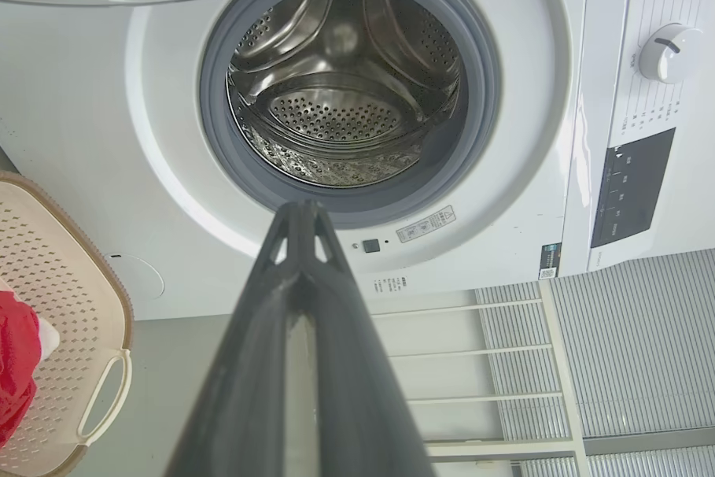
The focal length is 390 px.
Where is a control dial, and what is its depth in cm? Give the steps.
Location: (668, 53)
Edge pixels: (662, 82), (676, 23)
Span in the image = √((676 − 662)² + (82 − 23)²) = 61 px
Actual span ≈ 5.8 cm
Depth = focal length × actual span ÷ span in the image = 390 × 5.8 ÷ 61 = 37.1 cm
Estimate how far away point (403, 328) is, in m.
2.00
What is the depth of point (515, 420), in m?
1.70
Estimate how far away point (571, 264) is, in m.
0.54
